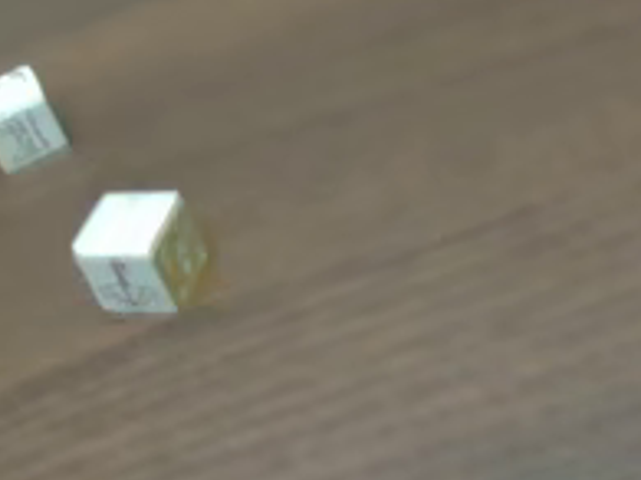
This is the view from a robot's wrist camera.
Measured from the camera, the point at [185, 307] sits behind the point at [507, 386] by 62 millimetres.
The depth of the point at [494, 402] is 287 millimetres.
Depth-wise, of the point at [212, 231] and the point at [481, 346], the nearer is the point at [481, 346].
The point at [356, 215] has a depth from the camera of 364 millimetres.
Judging by eye, the point at [323, 136] is 407 millimetres from the camera.
A straight line from the point at [494, 402] to the point at [356, 215] would be 99 millimetres long.
The Euclidean distance from the point at [481, 346] to the point at [185, 307] measures 102 millimetres.
